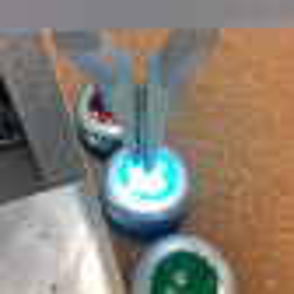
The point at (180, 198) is 36 mm above the table.
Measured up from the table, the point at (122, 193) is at 42 mm.
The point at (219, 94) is 0 mm above the table.
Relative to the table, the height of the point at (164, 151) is 38 mm.
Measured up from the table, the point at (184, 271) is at 42 mm.
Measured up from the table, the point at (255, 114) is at 0 mm.
